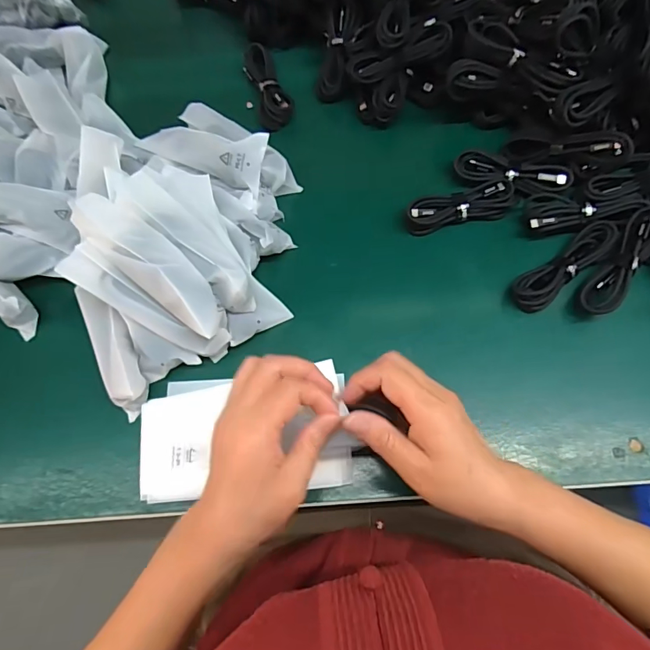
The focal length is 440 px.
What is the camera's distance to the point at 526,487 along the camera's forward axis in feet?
0.96

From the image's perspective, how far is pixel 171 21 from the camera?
1.893 ft

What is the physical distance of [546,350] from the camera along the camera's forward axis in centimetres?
40.3

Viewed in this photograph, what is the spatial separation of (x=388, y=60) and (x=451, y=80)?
0.249 ft

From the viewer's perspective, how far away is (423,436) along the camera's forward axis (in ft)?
0.93

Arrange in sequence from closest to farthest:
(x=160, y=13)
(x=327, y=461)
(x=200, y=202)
(x=327, y=461) < (x=200, y=202) < (x=160, y=13)

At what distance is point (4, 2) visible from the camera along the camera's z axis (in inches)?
20.94

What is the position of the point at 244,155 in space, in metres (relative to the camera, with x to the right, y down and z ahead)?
(-0.077, -0.163, 0.425)

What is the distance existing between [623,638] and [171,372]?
1.167 feet

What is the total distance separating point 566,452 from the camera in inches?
14.53

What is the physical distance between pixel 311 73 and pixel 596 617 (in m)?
0.55

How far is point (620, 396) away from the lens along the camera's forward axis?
38.4 centimetres

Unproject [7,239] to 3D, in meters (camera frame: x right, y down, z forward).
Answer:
(-0.294, -0.080, 0.409)

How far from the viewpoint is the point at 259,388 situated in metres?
0.29

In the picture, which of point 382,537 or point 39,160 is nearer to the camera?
point 382,537

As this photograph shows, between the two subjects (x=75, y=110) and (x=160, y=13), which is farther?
(x=160, y=13)

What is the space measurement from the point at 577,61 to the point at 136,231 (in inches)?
16.62

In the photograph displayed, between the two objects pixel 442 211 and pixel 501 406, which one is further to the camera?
pixel 442 211

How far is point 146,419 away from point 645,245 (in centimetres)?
46.7

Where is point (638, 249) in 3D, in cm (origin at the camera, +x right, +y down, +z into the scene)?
(27.9, -6.7, 39.4)

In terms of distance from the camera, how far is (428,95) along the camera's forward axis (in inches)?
19.31

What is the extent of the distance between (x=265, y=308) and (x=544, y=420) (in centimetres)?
26.2

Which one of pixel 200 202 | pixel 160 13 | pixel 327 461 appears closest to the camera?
pixel 327 461
